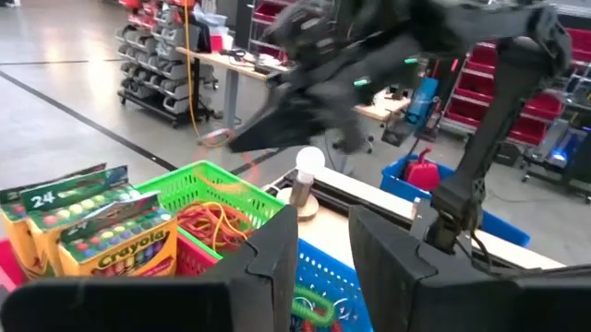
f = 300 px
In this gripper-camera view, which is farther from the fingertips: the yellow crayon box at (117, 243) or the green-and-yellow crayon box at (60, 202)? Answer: The green-and-yellow crayon box
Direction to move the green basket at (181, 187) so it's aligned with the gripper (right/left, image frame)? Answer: Right
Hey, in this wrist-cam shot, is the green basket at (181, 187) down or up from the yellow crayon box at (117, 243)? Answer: Up
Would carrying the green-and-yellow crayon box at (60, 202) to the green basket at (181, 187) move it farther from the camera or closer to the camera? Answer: Farther
